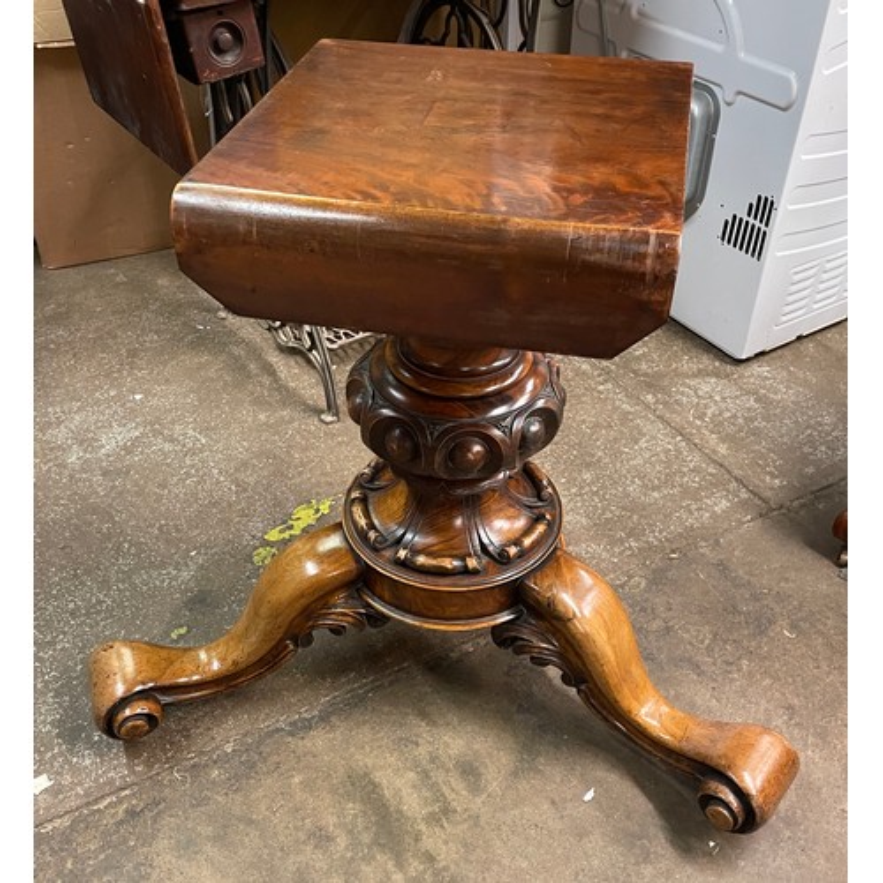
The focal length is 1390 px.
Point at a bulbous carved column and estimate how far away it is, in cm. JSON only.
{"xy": [451, 479], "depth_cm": 140.5}
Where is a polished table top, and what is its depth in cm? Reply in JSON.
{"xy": [451, 196], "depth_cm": 115.4}
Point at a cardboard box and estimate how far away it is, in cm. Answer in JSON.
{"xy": [90, 173], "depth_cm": 245.5}
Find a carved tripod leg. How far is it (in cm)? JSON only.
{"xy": [634, 701], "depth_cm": 151.2}
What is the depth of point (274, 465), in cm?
201.4
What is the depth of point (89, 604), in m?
1.768
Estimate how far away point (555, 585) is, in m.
1.483
